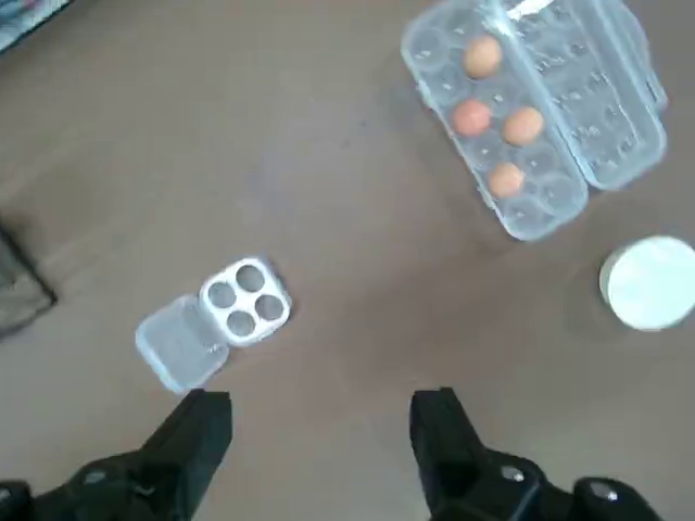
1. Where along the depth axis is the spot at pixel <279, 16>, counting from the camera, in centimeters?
Approx. 51.8 centimeters
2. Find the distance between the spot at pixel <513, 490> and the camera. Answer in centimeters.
Approx. 8.4 centimeters
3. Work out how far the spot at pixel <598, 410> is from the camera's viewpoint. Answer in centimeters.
Approx. 61.8 centimeters
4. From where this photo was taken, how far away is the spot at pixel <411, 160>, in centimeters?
Approx. 55.0 centimeters
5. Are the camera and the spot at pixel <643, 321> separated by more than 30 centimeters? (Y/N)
Y
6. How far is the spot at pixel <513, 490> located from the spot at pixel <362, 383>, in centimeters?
Approx. 55.0 centimeters
